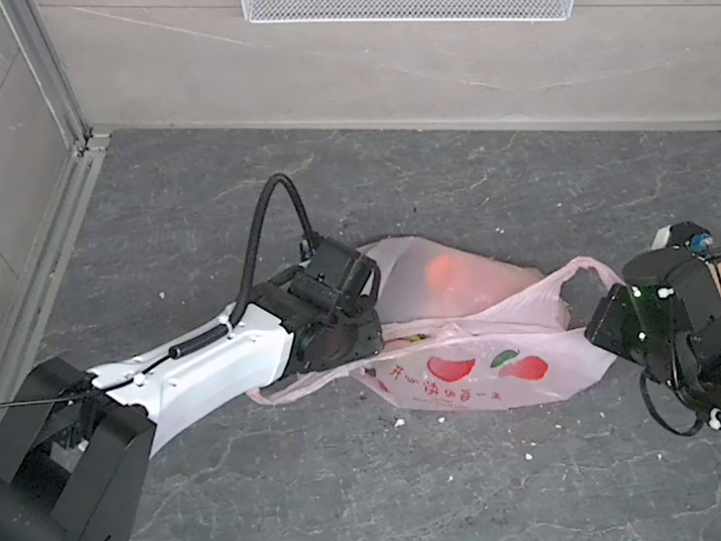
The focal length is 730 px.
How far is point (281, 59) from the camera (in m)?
1.17
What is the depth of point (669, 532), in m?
0.83
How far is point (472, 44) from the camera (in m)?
1.15
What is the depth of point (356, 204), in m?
1.13
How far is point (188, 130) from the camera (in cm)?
123.9
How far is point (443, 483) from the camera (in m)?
0.86
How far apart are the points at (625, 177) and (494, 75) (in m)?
0.27
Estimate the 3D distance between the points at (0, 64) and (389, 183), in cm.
59.7
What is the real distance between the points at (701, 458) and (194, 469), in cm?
60.9
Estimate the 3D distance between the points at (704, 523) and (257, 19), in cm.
81.8
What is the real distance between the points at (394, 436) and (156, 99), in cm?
68.1
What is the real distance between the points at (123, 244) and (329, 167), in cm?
33.4
